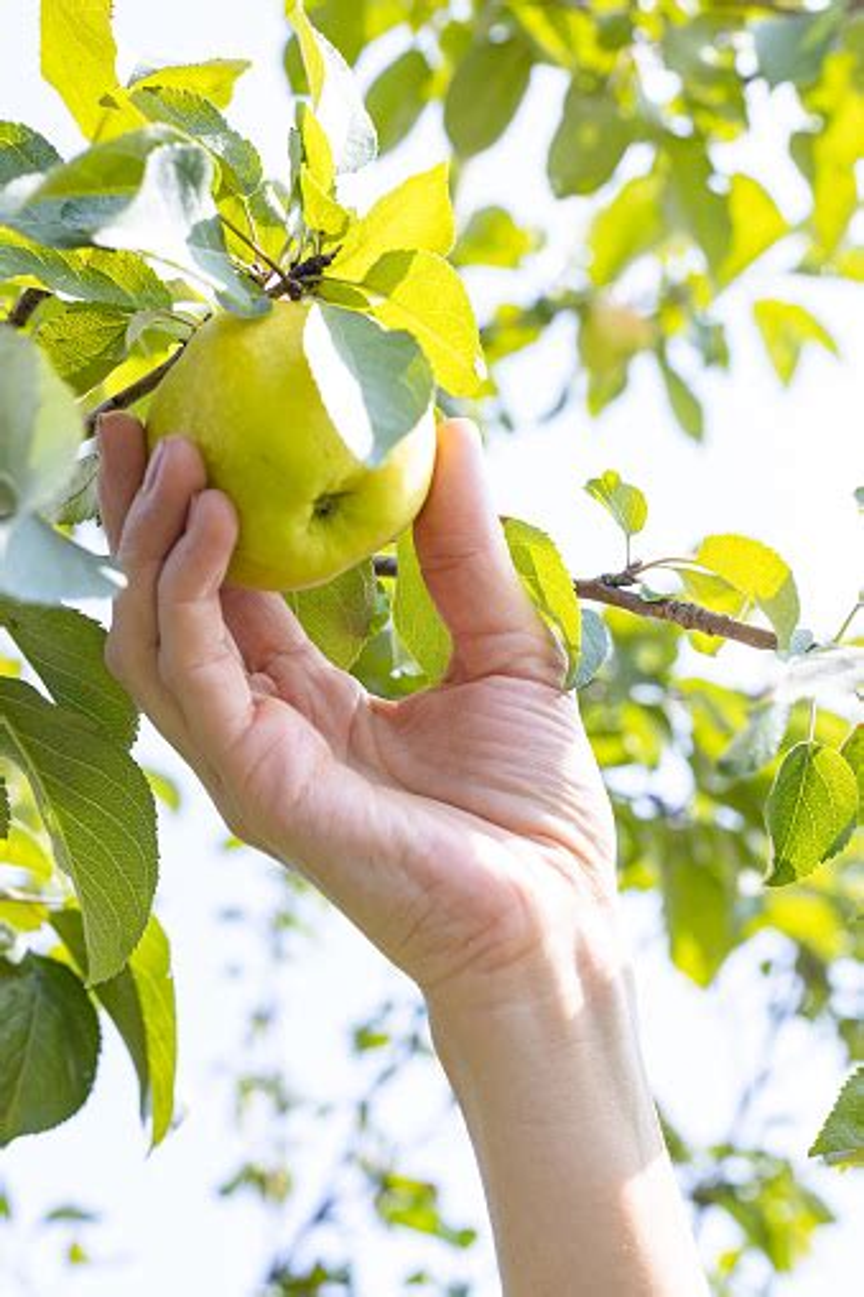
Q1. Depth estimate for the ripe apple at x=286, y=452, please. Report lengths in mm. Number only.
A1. 585

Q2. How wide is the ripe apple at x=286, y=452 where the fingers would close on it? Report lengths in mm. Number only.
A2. 60

